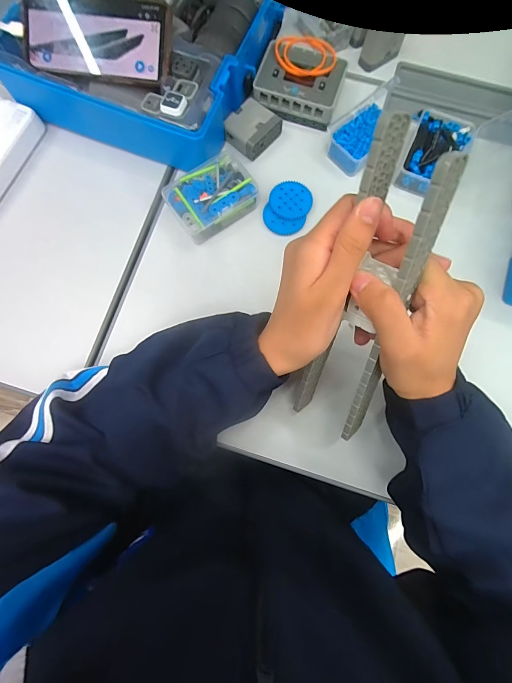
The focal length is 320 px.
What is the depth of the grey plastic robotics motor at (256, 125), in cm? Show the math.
Opposite edges: (268, 109), (236, 149)
Actual size ≈ 6.2 cm
Apparent size = √((268 - 236)² + (149 - 109)²) = 51 px
Distance = focal length × actual size / apparent size = 320 × 6.2 / 51 = 38.9 cm
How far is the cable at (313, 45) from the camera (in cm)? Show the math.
Opposite edges: (274, 57), (337, 57)
Actual size ≈ 7.5 cm
Apparent size = 337 - 274 = 63 px
Distance = focal length × actual size / apparent size = 320 × 7.5 / 63 = 38.1 cm
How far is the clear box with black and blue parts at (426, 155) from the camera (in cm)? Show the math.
Opposite edges: (448, 115), (420, 196)
Actual size ≈ 10.1 cm
Apparent size = √((448 - 420)² + (196 - 115)²) = 86 px
Distance = focal length × actual size / apparent size = 320 × 10.1 / 86 = 37.6 cm
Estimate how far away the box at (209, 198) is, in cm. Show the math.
Opposite edges: (178, 218), (248, 172)
Actual size ≈ 9.8 cm
Apparent size = √((248 - 178)² + (218 - 172)²) = 84 px
Distance = focal length × actual size / apparent size = 320 × 9.8 / 84 = 37.3 cm
